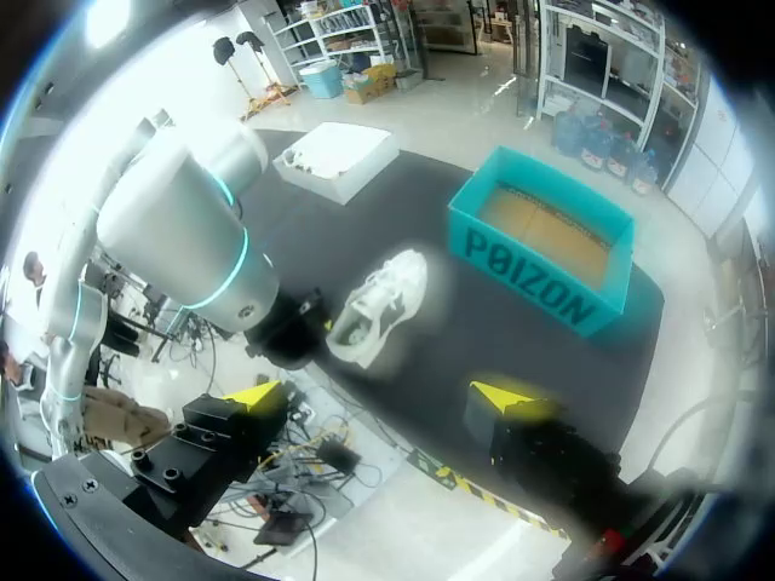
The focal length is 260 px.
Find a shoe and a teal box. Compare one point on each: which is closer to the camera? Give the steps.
Shoe: pixel (389, 299), depth ≈ 50.8 cm
Teal box: pixel (526, 271), depth ≈ 44.4 cm
Comparison: 44.4 < 50.8
Answer: teal box
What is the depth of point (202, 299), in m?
0.180
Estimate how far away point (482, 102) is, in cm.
217.9
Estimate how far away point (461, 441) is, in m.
0.427
